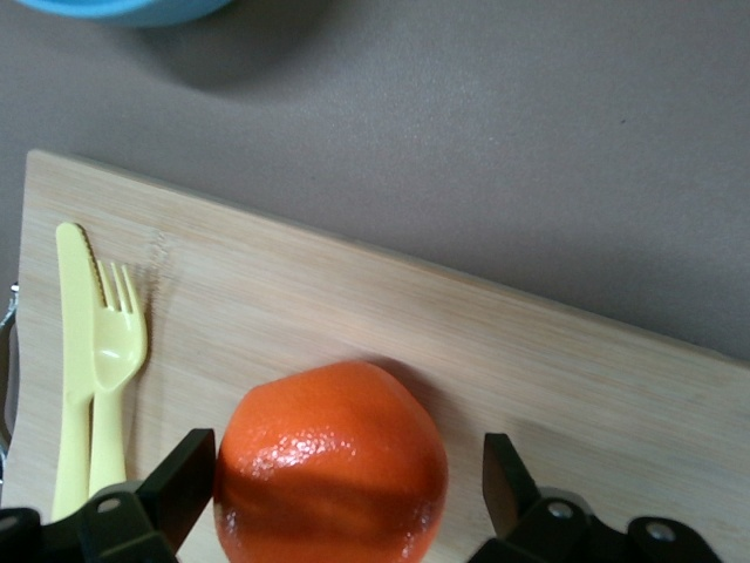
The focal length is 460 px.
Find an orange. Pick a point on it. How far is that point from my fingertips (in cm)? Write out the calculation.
Where the fingertips would meet: pixel (350, 458), depth ≈ 16.4 cm
Orange: pixel (332, 468), depth ≈ 12.8 cm
Forward = object depth - fingertip depth = 12.8 - 16.4 = -3.6 cm
Right of the fingertips ≈ -0.3 cm
Down from the fingertips ≈ -1.1 cm
Total distance = √(forward² + right² + down²) = √((-3.6)² + (-0.3)² + (-1.1)²) = 3.8 cm
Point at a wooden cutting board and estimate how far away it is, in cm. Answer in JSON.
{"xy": [626, 416], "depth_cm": 16.0}
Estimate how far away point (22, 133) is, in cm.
20.8
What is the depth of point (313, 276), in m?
0.176
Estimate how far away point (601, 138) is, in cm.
15.9
